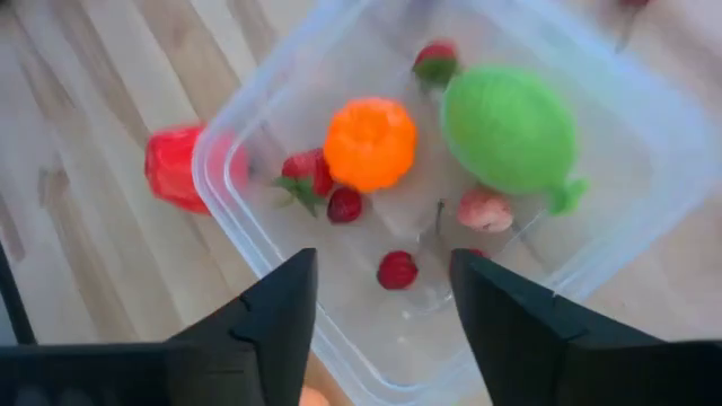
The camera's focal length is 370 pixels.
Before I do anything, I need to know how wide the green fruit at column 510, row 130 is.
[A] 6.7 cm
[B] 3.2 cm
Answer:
A
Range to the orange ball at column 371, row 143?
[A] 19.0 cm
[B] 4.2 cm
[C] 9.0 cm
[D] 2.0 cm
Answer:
A
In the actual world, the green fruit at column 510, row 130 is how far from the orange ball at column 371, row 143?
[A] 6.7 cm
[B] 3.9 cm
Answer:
A
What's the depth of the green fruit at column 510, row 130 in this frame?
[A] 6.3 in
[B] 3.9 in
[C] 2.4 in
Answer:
A
